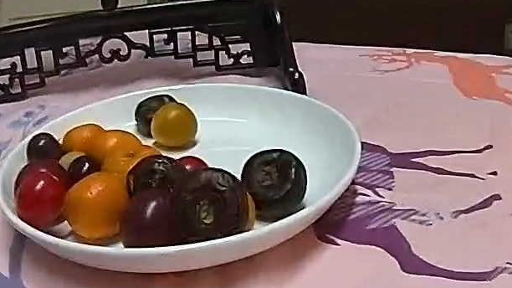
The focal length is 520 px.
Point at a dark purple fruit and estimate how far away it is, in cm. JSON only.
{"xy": [211, 198], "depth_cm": 25.4}
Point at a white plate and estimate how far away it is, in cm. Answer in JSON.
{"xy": [243, 122], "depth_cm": 43.5}
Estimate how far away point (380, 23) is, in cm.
117.3
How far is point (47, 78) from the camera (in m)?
0.54
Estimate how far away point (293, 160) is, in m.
0.32
